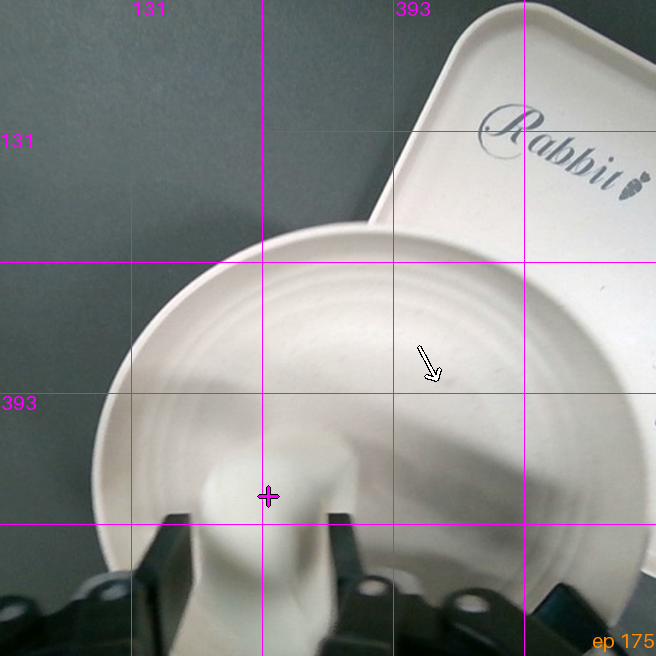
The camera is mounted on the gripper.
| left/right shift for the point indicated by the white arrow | right: 65mm |
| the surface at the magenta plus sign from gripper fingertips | 32mm |
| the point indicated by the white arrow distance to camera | 219mm |
